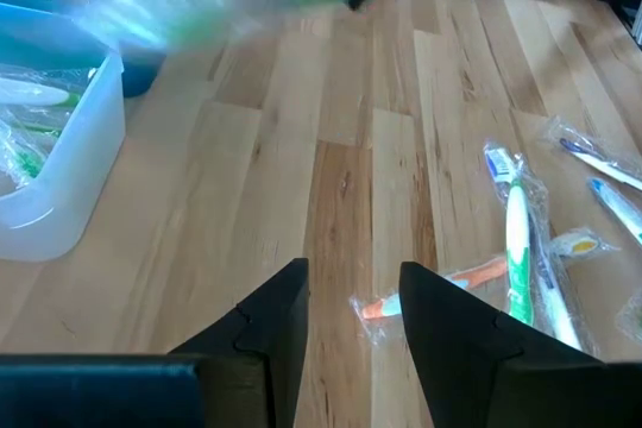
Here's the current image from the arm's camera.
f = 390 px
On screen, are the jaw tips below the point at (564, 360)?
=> No.
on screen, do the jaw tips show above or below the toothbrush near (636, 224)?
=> Below.
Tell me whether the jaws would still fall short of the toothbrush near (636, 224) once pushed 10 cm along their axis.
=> Yes.
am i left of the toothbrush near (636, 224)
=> Yes.
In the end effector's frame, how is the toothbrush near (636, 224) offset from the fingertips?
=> Right 23.5 cm, down 5.1 cm, forward 18.2 cm.
